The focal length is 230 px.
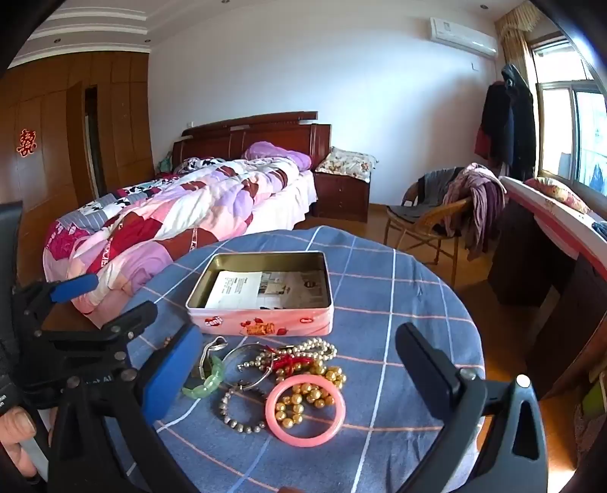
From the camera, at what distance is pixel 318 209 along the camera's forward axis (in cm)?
221.5

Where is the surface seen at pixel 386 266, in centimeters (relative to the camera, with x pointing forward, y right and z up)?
(41.7, 17.2, -1.4)

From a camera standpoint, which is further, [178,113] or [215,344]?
[178,113]

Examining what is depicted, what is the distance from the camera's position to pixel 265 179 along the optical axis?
132.7 cm

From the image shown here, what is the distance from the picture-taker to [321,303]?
346 millimetres

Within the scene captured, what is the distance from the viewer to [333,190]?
207.2cm

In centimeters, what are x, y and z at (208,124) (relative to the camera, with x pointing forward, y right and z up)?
(234.9, -106.2, 163.2)

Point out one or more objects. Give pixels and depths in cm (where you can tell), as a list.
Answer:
- green jade bangle [206,385]
- desk [549,228]
- open pink tin [266,321]: 28.2 cm
- pink bangle [304,411]
- pearl strand [316,346]
- blue checked cloth [398,288]: 36.0 cm

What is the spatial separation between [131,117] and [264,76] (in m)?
2.038

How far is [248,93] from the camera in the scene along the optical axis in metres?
2.106

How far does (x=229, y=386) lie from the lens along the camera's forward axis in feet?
0.748

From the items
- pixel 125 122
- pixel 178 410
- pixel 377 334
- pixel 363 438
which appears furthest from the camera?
pixel 125 122

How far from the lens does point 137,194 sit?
1209mm

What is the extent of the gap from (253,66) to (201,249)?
8.500 feet

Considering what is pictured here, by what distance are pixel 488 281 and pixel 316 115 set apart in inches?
83.17

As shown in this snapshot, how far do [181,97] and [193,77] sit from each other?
1.081ft

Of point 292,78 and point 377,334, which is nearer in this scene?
point 377,334

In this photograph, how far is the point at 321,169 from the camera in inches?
79.55
